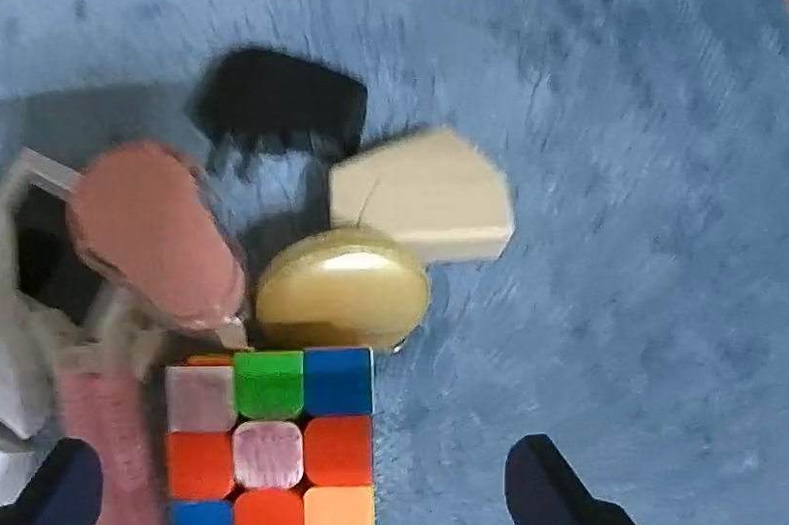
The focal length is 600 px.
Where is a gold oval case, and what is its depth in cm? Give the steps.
Location: (340, 293)
Edges: (256, 286), (429, 290)
Apparent size = √((429 − 256)² + (290 − 286)²) = 173 px
Real size ≈ 5.2 cm
Depth = focal length × real size / apparent size = 600 × 5.2 / 173 = 18.0 cm
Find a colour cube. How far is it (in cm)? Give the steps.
Location: (272, 452)
Edges: (165, 456), (371, 451)
Apparent size = √((371 − 165)² + (456 − 451)²) = 206 px
Real size ≈ 5.4 cm
Depth = focal length × real size / apparent size = 600 × 5.4 / 206 = 15.7 cm
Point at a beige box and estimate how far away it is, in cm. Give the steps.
Location: (422, 196)
Edges: (330, 201), (510, 191)
Apparent size = √((510 − 330)² + (201 − 191)²) = 180 px
Real size ≈ 5.9 cm
Depth = focal length × real size / apparent size = 600 × 5.9 / 180 = 19.7 cm
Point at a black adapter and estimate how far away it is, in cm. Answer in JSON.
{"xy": [282, 95], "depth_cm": 20.1}
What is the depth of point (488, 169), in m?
0.19
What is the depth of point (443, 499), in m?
0.19
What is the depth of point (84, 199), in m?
0.18
